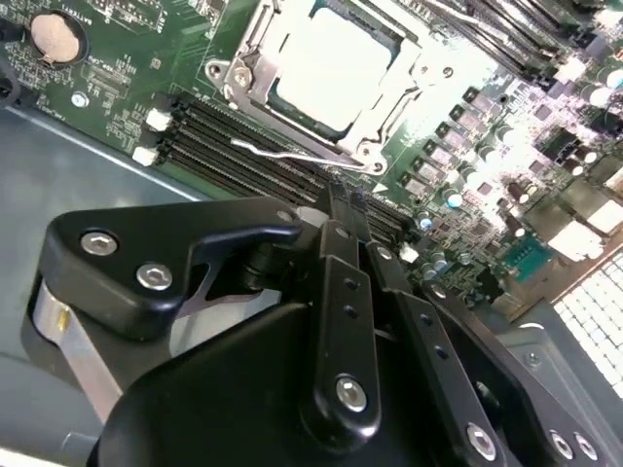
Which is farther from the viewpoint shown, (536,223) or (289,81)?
(536,223)

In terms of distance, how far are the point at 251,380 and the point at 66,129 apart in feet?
0.615

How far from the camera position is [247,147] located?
19.8 cm

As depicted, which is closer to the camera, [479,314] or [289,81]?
[289,81]

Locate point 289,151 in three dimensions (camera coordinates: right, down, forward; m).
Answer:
(-0.010, -0.042, 0.201)

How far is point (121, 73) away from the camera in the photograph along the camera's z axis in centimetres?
18.2

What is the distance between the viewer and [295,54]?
17.0 cm

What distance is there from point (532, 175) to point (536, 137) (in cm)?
2.2

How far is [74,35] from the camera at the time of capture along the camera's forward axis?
0.551 feet

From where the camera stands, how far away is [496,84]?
0.598ft

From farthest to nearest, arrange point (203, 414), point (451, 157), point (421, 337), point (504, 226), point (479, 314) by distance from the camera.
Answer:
point (479, 314) → point (504, 226) → point (451, 157) → point (421, 337) → point (203, 414)

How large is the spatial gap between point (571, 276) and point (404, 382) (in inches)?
6.82

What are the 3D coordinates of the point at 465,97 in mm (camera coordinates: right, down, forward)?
(75, -65, 186)

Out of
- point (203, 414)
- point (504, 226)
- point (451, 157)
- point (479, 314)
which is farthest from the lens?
point (479, 314)

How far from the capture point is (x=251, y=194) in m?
0.212

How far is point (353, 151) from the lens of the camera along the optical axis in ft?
0.641

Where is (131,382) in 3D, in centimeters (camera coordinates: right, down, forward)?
(-2.9, 2.5, 6.3)

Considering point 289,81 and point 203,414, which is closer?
point 203,414

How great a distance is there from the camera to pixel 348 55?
16.9cm

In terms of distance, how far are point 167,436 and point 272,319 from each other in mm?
32

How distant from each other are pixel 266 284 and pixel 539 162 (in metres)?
0.171

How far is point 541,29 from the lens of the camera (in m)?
0.167

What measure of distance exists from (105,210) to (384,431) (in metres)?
0.070
